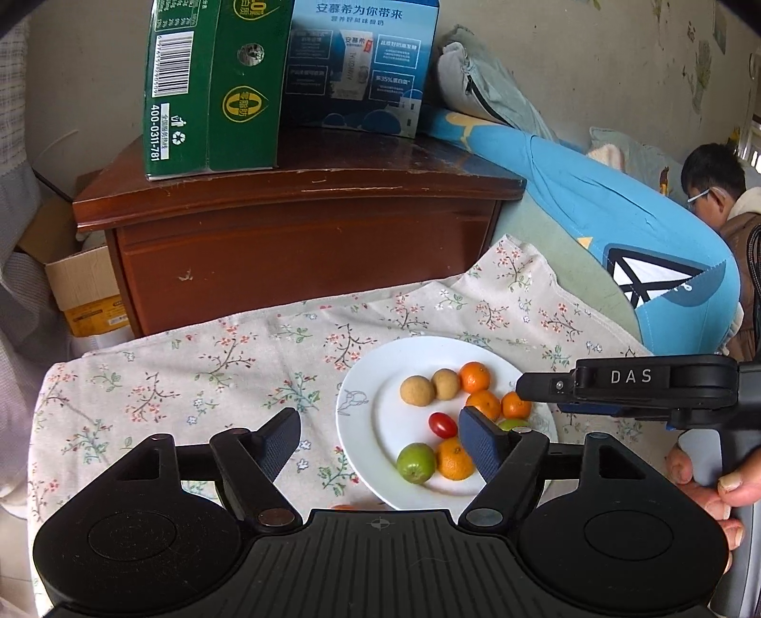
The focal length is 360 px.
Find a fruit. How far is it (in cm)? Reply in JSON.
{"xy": [416, 462], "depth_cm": 24.0}
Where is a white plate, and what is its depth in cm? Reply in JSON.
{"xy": [376, 423], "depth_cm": 28.8}
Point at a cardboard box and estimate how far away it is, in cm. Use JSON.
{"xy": [215, 67], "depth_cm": 19.0}
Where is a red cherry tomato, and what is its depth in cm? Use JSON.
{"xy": [442, 426], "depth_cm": 28.4}
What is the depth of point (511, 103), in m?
0.427
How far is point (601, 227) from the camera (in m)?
0.320
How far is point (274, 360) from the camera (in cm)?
33.1
